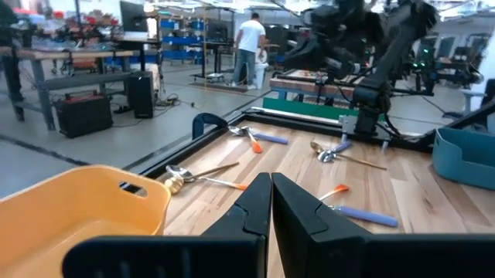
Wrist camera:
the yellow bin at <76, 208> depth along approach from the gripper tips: 166 mm
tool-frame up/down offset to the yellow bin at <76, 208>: down: 130 mm
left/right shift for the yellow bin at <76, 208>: left: 227 mm
